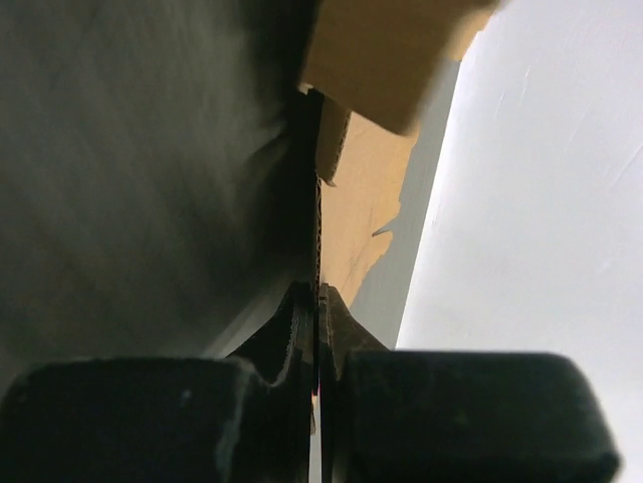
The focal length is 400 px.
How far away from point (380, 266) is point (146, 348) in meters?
0.242

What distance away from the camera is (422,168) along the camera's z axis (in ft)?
1.101

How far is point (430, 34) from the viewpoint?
0.081 m

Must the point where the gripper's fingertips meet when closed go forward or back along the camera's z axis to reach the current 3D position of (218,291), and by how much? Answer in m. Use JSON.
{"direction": "back", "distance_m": 0.028}

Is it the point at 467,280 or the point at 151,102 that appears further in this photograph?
the point at 467,280

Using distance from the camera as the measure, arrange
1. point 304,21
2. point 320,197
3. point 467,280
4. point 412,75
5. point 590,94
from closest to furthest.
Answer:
1. point 412,75
2. point 304,21
3. point 320,197
4. point 590,94
5. point 467,280

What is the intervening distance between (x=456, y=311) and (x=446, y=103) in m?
0.330

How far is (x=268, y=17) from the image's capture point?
0.318 feet

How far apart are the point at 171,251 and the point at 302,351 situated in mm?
41

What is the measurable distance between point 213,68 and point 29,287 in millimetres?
57

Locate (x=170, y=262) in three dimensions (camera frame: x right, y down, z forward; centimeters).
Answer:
(-3.8, 0.5, 9.7)

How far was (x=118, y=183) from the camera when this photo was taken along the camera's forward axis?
76mm

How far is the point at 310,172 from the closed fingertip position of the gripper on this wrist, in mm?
45

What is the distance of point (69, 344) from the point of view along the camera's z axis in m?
0.079

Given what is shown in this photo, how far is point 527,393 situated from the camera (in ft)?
0.105

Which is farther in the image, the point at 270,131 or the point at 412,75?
the point at 270,131

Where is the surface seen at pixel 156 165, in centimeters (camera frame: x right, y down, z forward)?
(-3.5, -1.6, 8.3)

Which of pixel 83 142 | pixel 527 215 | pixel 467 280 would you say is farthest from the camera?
pixel 467 280

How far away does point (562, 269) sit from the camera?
0.425 m

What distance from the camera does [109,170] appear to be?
7.3 centimetres

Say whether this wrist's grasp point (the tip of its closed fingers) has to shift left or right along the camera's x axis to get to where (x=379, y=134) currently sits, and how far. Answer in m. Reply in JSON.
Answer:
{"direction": "right", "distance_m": 0.029}

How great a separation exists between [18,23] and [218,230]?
0.211ft

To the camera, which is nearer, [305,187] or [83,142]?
[83,142]

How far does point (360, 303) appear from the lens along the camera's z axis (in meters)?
0.307

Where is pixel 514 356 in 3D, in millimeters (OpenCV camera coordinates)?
(17, 10, 34)

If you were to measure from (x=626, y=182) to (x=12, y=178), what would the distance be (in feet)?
1.342

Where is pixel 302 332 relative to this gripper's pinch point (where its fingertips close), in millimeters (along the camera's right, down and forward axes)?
(-1, 3, -54)
